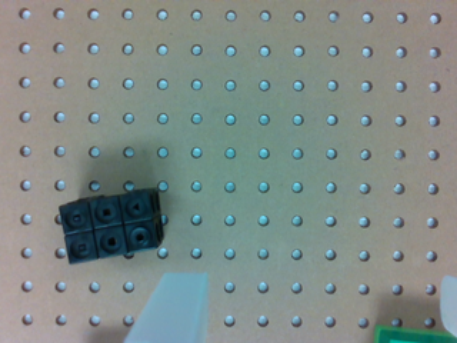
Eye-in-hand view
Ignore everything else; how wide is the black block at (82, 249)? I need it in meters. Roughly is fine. 0.02 m
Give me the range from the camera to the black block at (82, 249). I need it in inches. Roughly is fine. 11 in
